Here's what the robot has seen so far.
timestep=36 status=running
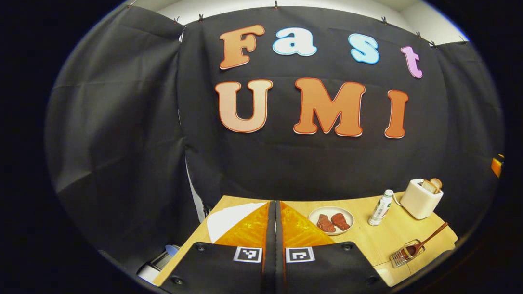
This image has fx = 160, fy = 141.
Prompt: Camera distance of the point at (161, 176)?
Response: 0.730 m

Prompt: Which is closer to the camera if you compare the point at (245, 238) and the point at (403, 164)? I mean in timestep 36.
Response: The point at (245, 238)

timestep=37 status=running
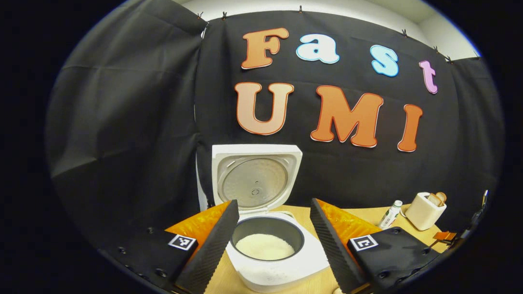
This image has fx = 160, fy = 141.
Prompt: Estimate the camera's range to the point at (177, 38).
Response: 0.565 m

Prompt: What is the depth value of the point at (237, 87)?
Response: 0.755 m

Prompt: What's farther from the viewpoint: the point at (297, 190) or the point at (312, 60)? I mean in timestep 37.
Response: The point at (297, 190)

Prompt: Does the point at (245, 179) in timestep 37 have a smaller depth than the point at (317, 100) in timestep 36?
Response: Yep

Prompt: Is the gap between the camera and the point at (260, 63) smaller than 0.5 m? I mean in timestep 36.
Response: Nope

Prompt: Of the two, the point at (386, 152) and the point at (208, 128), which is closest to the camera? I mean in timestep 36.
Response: The point at (386, 152)

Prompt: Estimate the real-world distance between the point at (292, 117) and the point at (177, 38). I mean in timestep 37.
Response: 0.856 m

